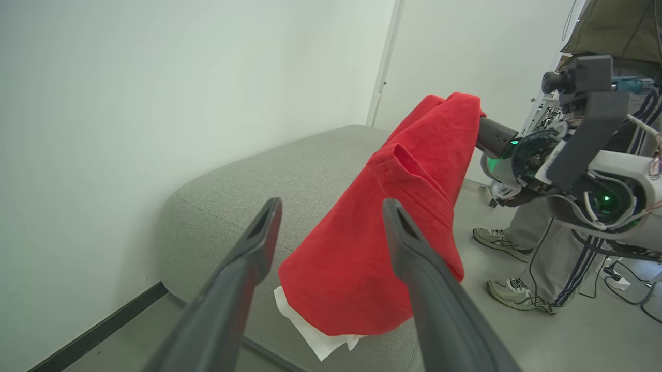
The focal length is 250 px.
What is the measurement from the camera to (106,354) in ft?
1.60

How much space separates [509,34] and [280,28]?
1.53 meters

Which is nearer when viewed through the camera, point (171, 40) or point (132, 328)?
point (171, 40)

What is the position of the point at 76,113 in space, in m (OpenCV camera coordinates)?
(-0.382, -0.130, 0.349)

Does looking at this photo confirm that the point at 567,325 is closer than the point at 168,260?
No

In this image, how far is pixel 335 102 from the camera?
3.979ft

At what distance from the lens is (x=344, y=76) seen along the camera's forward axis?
120.5cm

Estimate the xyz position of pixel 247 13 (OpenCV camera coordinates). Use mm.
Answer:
(-197, -434, 560)

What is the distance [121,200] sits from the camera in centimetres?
46.0

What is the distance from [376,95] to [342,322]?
1.75 m

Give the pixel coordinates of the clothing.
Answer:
(378, 228)

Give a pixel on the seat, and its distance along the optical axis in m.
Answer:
[290,176], 0.588 m

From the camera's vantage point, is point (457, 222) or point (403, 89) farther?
point (403, 89)

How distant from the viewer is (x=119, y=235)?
18.91 inches

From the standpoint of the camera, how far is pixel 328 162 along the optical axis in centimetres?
70.3

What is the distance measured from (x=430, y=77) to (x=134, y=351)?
1948 millimetres

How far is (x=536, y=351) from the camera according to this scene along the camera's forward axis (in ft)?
2.39

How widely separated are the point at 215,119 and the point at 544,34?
1.91 metres

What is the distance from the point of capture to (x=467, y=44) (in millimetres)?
1524
